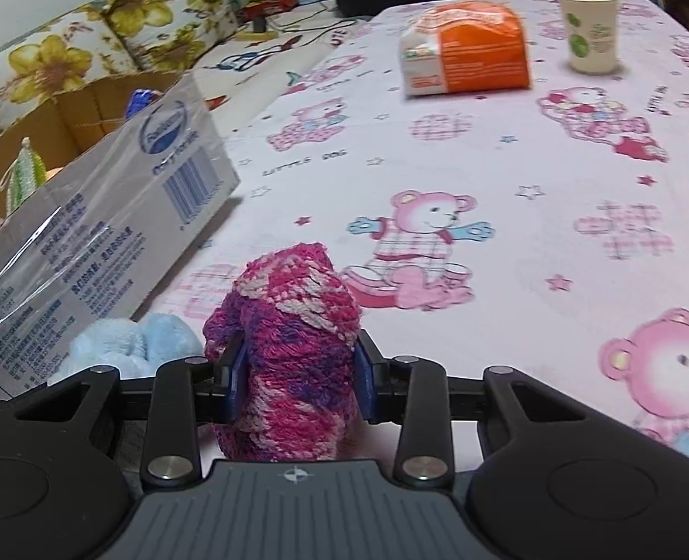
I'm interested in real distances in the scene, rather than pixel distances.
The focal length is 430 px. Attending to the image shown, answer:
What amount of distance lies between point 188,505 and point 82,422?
0.082ft

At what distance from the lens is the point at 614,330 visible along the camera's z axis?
0.514 feet

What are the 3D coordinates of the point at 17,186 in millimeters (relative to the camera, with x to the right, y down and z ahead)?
(-194, -52, 203)

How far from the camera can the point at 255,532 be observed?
0.154 ft

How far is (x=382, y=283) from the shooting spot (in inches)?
8.34

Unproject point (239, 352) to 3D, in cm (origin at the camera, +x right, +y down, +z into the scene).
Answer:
(-2.6, 1.9, 10.9)

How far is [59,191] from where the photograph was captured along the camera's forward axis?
16.9 cm

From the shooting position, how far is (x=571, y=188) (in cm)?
22.7

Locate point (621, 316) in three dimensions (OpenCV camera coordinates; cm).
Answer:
(11.9, 1.8, 16.0)

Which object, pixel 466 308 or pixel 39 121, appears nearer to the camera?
pixel 466 308

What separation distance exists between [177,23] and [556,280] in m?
1.35

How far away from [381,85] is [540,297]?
12.15 inches

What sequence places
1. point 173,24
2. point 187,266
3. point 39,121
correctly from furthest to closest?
1. point 173,24
2. point 39,121
3. point 187,266

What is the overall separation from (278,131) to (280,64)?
0.64 metres

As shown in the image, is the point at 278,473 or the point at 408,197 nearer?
the point at 278,473

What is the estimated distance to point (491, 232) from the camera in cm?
21.9

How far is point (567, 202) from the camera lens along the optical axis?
21.9 centimetres

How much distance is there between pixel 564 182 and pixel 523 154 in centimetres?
4.1

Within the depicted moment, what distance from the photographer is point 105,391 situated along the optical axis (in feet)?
0.24

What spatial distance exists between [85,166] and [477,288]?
194 millimetres

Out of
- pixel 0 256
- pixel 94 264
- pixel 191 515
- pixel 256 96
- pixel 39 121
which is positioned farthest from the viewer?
pixel 256 96

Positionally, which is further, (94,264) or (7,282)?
(94,264)

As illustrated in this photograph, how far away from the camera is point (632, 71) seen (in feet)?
1.05
